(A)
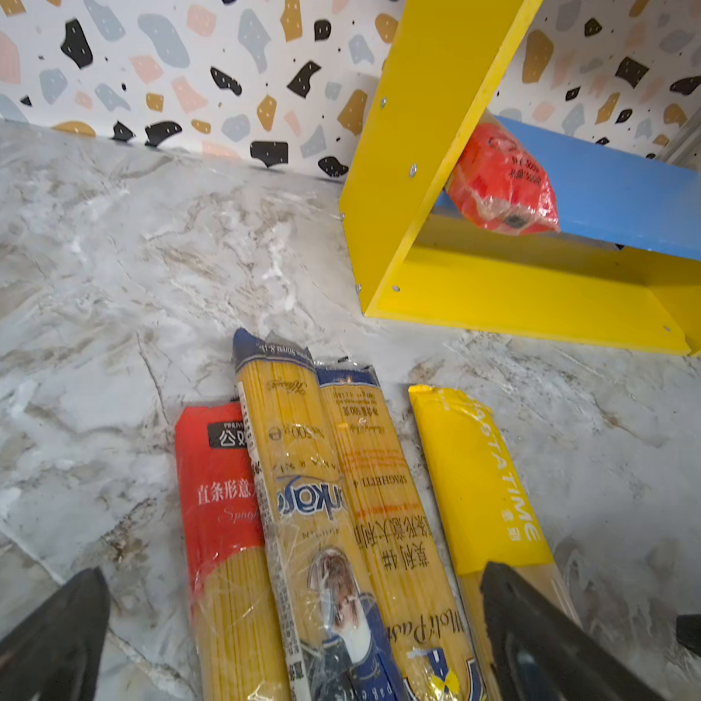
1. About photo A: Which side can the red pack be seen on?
Left
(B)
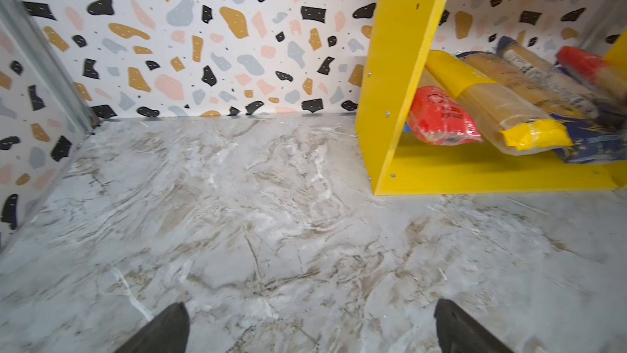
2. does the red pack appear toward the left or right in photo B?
Right
